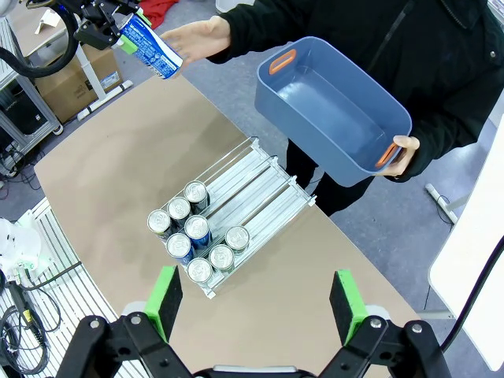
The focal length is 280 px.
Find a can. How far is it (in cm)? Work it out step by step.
Location: (179, 247)
Edges: (172, 256), (189, 239)
Size in the image = √((189 − 172)² + (256 − 239)²) = 24 px
Physical size ≈ 5.0 cm
Depth = focal length × physical size / size in the image = 280 × 5.0 / 24 = 58.3 cm
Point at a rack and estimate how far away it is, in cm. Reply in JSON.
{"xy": [254, 196], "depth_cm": 75.9}
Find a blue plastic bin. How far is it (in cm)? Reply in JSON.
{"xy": [326, 104], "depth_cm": 59.2}
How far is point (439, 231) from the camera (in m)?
1.763
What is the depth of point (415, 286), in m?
1.618
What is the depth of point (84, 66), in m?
1.394
